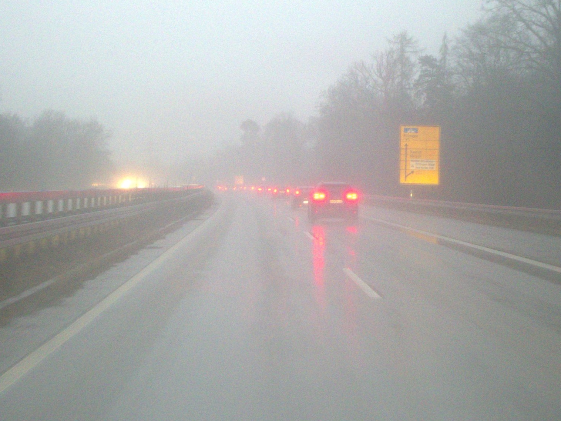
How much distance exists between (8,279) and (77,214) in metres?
9.85

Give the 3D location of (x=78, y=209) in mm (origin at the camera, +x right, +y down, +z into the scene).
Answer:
(-4373, -13, 27392)

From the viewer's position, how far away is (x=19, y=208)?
2083cm

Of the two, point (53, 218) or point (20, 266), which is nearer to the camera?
point (20, 266)

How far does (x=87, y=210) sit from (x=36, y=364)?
18699 millimetres

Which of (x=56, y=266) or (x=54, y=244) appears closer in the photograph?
(x=56, y=266)

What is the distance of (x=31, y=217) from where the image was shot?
22154 mm

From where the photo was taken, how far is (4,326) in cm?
1357

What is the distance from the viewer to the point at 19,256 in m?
21.0

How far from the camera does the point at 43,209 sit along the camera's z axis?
2352 centimetres

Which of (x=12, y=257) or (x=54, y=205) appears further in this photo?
(x=54, y=205)

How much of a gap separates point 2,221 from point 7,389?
10233 millimetres

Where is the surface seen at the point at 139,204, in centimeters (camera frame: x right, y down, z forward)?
(-459, -21, 4130)

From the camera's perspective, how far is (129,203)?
3820 centimetres

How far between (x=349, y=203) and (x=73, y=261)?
2748 cm

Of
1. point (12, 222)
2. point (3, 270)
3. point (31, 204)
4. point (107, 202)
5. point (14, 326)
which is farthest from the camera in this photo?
point (107, 202)

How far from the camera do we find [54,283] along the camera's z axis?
1697cm

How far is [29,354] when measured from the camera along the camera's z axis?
36.5 ft

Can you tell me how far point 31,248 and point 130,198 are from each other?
16055 mm

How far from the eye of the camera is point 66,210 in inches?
1026

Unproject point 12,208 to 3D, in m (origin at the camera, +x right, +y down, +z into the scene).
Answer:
(-4.36, -0.03, 20.59)

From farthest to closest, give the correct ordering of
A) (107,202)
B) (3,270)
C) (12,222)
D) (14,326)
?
(107,202), (12,222), (3,270), (14,326)

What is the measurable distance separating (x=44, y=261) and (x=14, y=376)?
1084 cm
